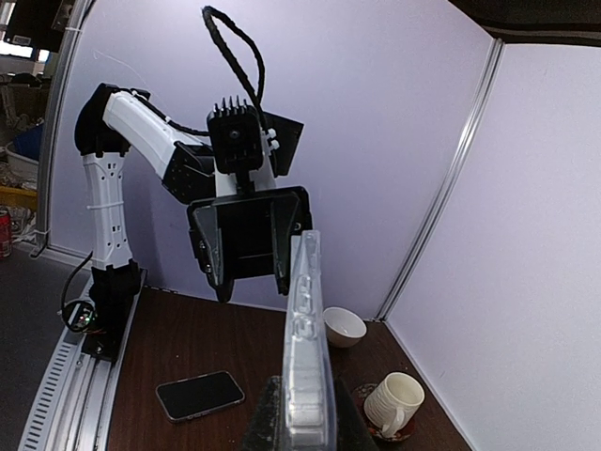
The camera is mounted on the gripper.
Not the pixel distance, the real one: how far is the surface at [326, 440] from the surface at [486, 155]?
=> 88.0cm
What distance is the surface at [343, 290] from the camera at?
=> 91.6cm
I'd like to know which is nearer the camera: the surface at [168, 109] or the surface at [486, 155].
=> the surface at [168, 109]
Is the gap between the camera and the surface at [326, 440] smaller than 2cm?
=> nope
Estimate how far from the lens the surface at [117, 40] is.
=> 51.0cm
